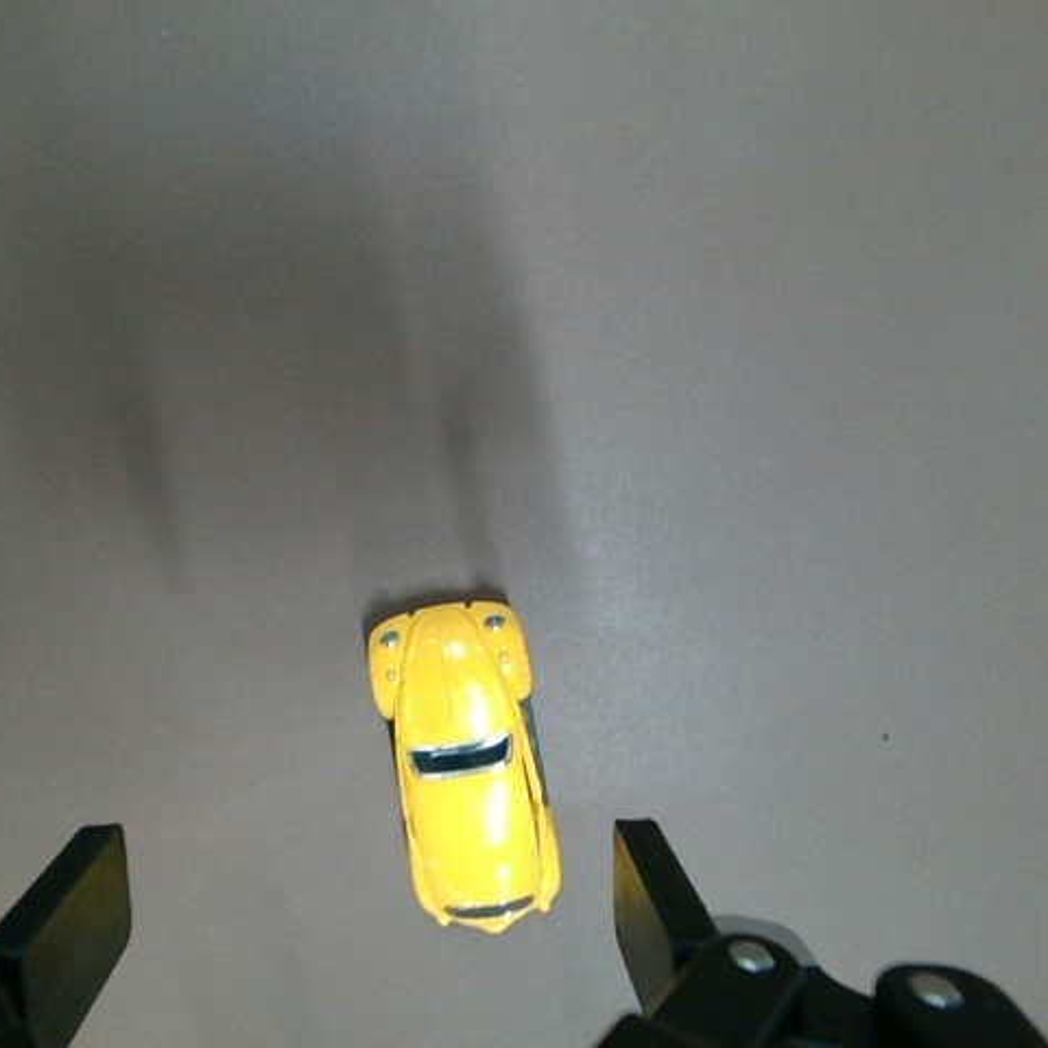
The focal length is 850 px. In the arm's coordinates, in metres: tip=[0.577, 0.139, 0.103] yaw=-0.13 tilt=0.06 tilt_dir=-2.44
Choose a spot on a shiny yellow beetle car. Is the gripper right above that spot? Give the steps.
Shiny yellow beetle car: pixel (450, 664)
Where the gripper would land: (397, 702)
Gap right in the picture ≈ 0.015 m
Gap up in the picture ≈ 0.011 m
Picture right, in the arm's axes = (cos(yaw), sin(yaw)) = (cos(-0.13), sin(-0.13)) = (0.992, -0.130)
Picture up, in the arm's axes = (-sin(yaw), cos(yaw)) = (0.130, 0.992)
Move = gap right × picture right + gap up × picture up = 0.015 × (0.992, -0.130) + 0.011 × (0.130, 0.992) = (0.016, 0.009) m
Target = tip + move = (0.577, 0.139) + (0.016, 0.009) = (0.593, 0.148) m
Distance to move = √(0.016² + 0.009²) = 0.018 m
Lined up (within 0.02 m)? 0.018 < 0.02, so yes
